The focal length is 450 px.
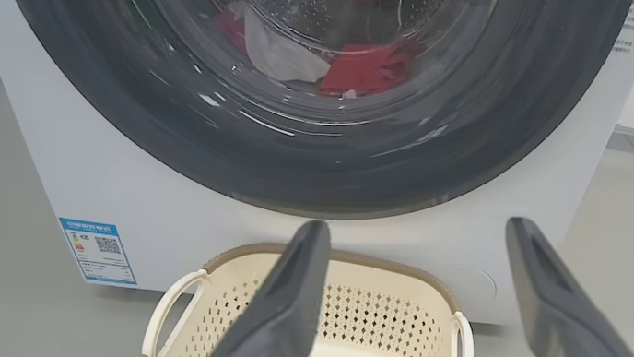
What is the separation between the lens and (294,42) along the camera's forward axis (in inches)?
17.23

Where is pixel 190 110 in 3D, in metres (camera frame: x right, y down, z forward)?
(-0.105, -0.058, 0.414)

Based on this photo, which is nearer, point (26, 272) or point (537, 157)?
point (537, 157)

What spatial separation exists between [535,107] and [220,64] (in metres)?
0.282

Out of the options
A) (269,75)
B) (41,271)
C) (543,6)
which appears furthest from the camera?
(41,271)

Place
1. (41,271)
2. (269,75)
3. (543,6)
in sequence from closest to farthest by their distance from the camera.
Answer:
(543,6), (269,75), (41,271)

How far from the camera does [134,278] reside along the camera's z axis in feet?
1.881

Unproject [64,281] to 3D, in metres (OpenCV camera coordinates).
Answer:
(-0.295, 0.123, 0.596)

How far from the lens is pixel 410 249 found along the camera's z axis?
52.1 centimetres

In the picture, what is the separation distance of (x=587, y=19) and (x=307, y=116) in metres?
0.244

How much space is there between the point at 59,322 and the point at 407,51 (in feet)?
1.572

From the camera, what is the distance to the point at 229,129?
0.416m

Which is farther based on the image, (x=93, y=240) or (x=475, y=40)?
(x=93, y=240)

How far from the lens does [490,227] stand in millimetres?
480

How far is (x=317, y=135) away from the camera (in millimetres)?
409

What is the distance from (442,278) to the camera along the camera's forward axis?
540 mm

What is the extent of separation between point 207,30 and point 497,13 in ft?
0.843

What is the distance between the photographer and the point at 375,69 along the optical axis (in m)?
0.415

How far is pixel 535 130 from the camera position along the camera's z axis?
34.5 centimetres

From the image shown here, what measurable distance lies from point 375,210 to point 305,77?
0.466ft

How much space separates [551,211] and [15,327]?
23.28 inches

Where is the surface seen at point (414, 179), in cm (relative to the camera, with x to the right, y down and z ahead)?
(8.6, 0.1, 39.2)
